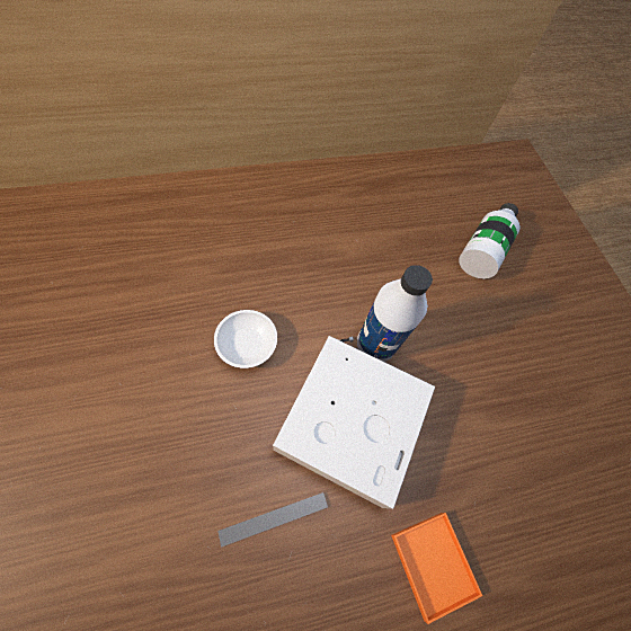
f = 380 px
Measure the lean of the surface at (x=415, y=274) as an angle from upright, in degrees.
90

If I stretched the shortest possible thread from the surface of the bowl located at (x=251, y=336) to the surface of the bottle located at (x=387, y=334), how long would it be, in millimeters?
116

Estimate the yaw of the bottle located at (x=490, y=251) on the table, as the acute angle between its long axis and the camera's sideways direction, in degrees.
56

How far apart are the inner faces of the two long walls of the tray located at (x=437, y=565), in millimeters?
66

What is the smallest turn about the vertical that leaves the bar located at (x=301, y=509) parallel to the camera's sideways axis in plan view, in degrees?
18

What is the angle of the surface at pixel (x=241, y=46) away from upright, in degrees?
0

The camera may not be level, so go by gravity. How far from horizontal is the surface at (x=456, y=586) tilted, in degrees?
0

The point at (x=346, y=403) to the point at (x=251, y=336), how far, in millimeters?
168

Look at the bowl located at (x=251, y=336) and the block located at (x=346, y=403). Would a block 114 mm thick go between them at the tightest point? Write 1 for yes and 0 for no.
0

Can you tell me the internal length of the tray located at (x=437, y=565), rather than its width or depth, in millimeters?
84

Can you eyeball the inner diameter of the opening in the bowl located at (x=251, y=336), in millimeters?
78

